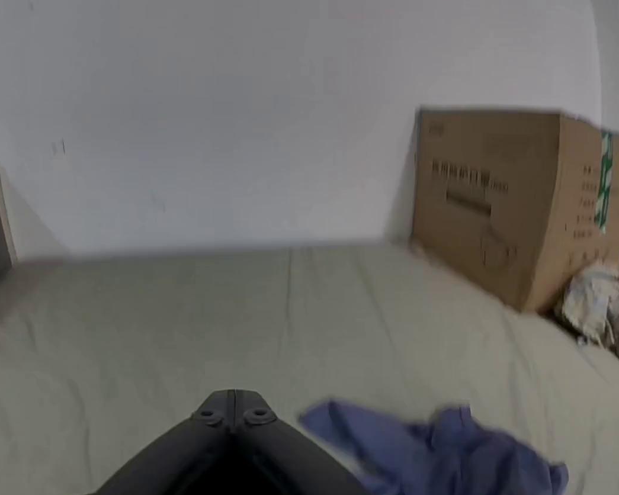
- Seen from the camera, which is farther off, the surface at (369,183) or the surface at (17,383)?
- The surface at (369,183).
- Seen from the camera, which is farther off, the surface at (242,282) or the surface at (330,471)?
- The surface at (242,282).
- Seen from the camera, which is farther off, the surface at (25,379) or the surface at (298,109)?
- The surface at (298,109).
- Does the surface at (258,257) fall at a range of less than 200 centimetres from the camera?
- Yes.
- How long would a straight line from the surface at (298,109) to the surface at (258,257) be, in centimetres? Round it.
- Approximately 49 centimetres.
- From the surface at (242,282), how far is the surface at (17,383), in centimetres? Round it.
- Approximately 58 centimetres.
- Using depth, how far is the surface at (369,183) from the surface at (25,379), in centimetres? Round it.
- Approximately 115 centimetres.
